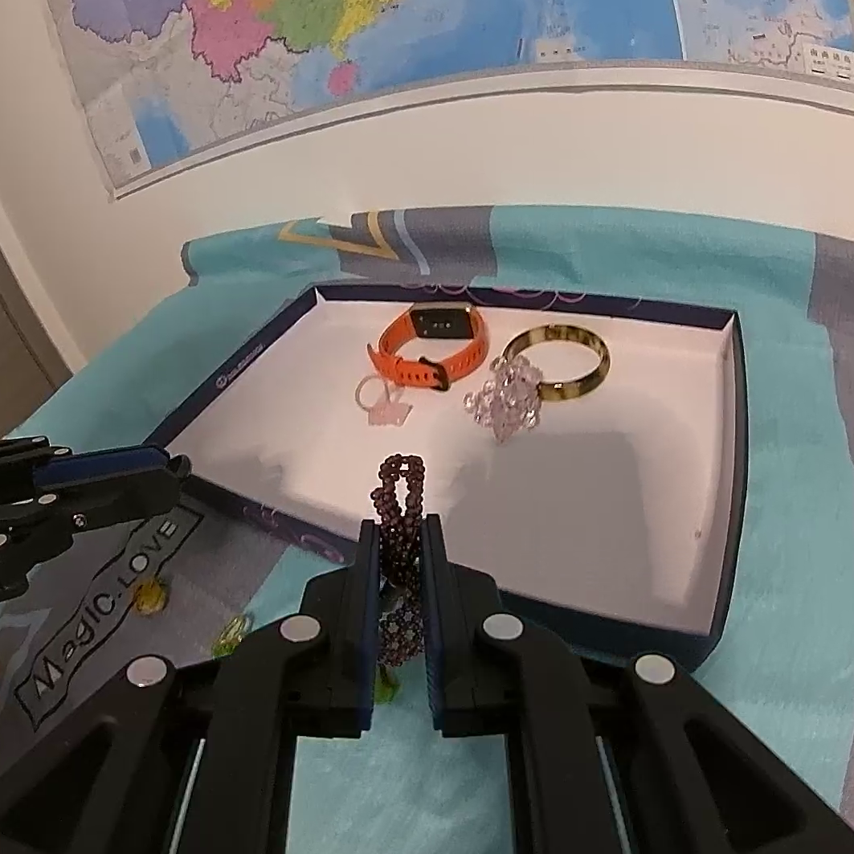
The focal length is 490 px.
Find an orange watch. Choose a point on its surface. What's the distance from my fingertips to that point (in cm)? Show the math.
Where the fingertips would meet: at (399, 548), depth ≈ 12.9 cm
Orange watch: at (431, 319), depth ≈ 31.0 cm
Ahead = object depth - fingertip depth = 31.0 - 12.9 = 18.1 cm
Right of the fingertips ≈ 2.2 cm
Down from the fingertips ≈ -9.6 cm
Straight-line distance = sqrt(ahead^2 + right^2 + down^2) = sqrt(18.1^2 + 2.2^2 + (-9.6)^2) = 20.6 cm
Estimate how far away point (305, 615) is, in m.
0.082
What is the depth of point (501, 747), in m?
0.133
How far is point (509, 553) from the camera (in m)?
0.191
